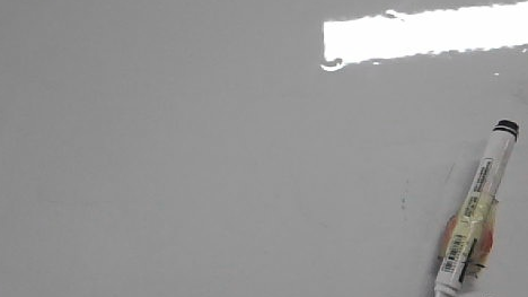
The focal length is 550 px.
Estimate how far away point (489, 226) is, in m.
0.340
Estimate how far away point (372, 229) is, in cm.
35.3
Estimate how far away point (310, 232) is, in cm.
35.1
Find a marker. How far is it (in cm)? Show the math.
Pixel: (473, 216)
Edges: (457, 220), (485, 229)
Span in the image = sqrt((485 - 457)^2 + (229 - 220)^2) = 29 px
Physical span ≈ 1.7 cm
Distance = focal length * physical span / span in the image = 550 * 1.7 / 29 = 32.2 cm
